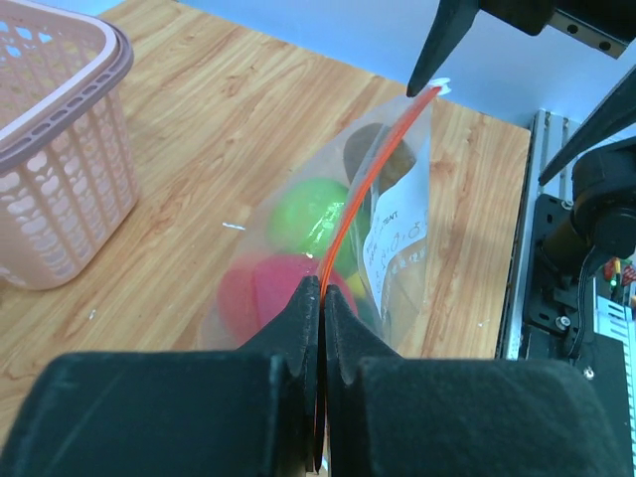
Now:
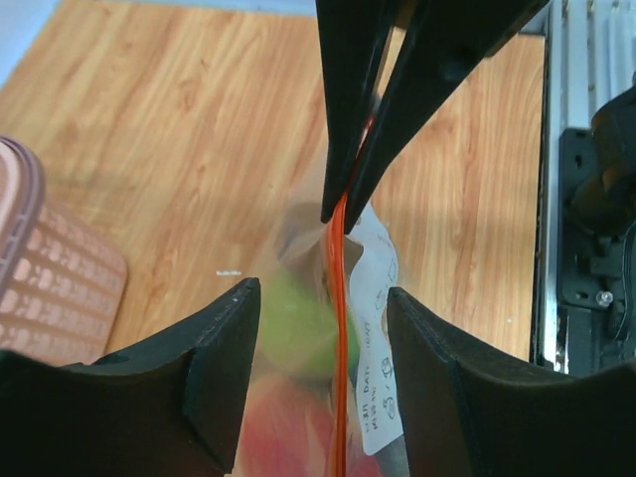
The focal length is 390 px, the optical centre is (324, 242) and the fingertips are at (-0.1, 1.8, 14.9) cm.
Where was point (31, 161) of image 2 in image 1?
[127, 45]
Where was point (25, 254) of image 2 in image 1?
[69, 129]
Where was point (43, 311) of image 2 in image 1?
[55, 193]
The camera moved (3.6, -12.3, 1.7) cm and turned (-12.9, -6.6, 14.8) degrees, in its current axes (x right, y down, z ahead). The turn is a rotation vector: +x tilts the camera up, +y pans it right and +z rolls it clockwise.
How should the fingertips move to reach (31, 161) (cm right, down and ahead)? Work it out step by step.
In image 1: (127, 45)
Lens distortion: small
With the camera's turn undone = (127, 45) rotated by (12.9, 6.6, -14.8) degrees = (101, -4)
Disparity in y = -4 - 161 = -165 px
Pixels from centre = -4 - 242 = -246 px
Depth = (focal length · move down - pixels from centre · move ahead) / disparity = (390 · (-12.3) - (-246) · 1.7) / (-165) = (-4797 - (-418.2)) / (-165) = -4378.8 / (-165) = 26.5 cm
Right of the camera ≈ -20.3 cm
Down from the camera ≈ -5.6 cm
Offset = (right, down, depth) - fingertips = (-20.3, -5.6, 26.5) - (-0.1, 1.8, 14.9) = (-20.2, -7.4, 11.6) cm
Between the fingers? no
